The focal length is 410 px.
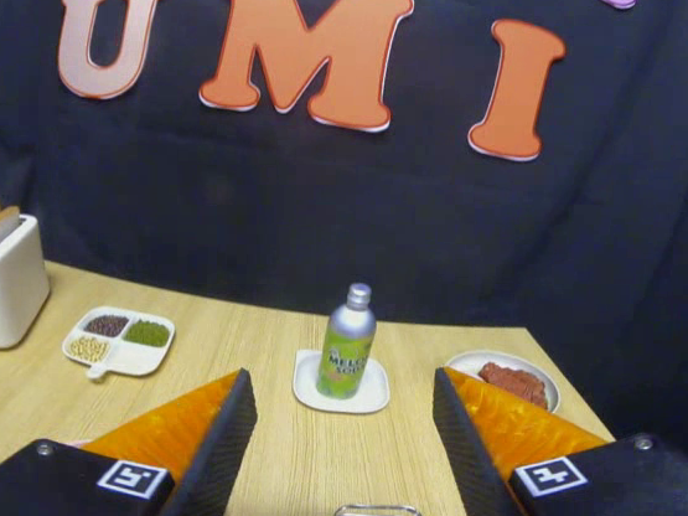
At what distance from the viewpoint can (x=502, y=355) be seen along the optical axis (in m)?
0.60

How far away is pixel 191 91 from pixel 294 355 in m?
0.54

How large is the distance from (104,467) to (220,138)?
686 millimetres

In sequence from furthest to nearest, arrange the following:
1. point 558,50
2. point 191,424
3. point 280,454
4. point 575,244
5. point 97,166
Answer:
point 575,244 → point 97,166 → point 558,50 → point 280,454 → point 191,424

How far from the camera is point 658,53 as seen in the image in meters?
0.57

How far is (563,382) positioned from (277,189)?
62.6 cm

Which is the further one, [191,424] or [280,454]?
[280,454]

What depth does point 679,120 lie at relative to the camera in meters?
0.63

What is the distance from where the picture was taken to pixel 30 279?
479mm

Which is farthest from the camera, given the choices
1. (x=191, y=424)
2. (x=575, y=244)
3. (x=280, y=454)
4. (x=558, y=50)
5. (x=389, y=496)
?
(x=575, y=244)

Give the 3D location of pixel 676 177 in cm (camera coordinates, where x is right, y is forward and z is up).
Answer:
(77.6, 69.4, 18.2)

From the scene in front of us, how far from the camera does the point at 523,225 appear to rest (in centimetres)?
74.4

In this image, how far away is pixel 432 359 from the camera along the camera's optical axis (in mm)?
622

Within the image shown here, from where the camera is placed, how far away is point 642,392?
747 mm

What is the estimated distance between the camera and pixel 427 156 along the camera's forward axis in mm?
682

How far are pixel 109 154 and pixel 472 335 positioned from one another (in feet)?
2.62

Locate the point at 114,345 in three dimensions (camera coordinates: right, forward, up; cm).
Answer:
(-32.0, 49.7, -15.1)

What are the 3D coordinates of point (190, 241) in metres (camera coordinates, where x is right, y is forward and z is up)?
(-0.302, 0.759, 0.032)

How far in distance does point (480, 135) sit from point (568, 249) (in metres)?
0.35

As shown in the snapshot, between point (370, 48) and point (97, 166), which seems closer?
point (370, 48)

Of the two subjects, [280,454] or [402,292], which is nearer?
[280,454]

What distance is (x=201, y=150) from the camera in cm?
67.6

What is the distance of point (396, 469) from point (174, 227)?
62.2 cm
